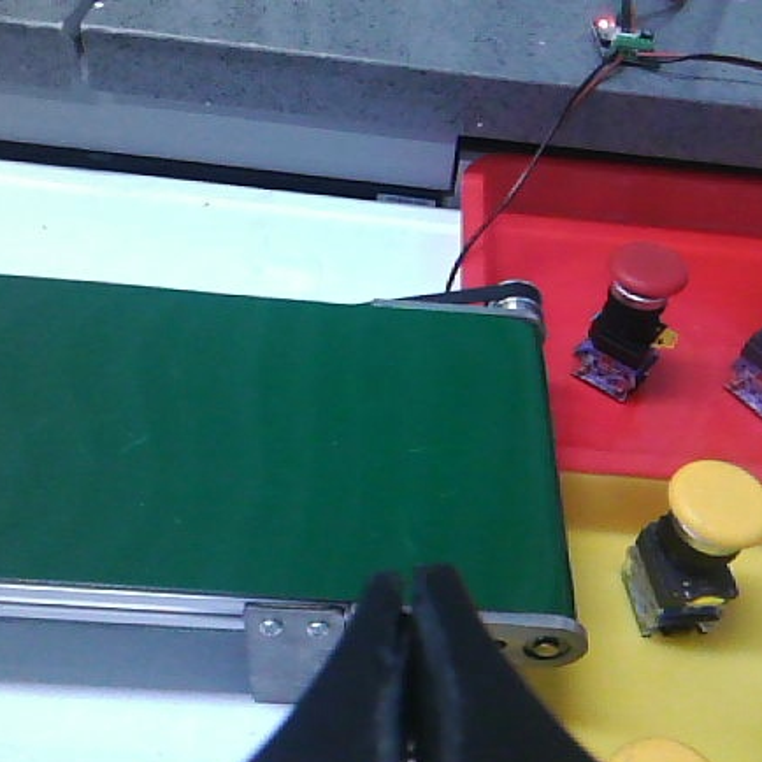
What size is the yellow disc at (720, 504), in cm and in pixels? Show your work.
Physical size ≈ 3.6 cm
Endpoints: (693, 461), (747, 545)
Apparent size = √((747 - 693)² + (545 - 461)²) = 100 px
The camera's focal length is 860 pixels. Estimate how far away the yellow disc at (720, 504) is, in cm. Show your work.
Depth = focal length · physical size / apparent size = 860 · 3.6 / 100 = 31.0 cm
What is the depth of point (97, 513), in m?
0.30
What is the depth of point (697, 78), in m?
0.51
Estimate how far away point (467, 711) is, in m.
0.08
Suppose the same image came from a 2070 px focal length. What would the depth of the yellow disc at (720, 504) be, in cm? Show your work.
Depth = focal length · physical size / apparent size = 2070 · 3.6 / 100 = 74.5 cm
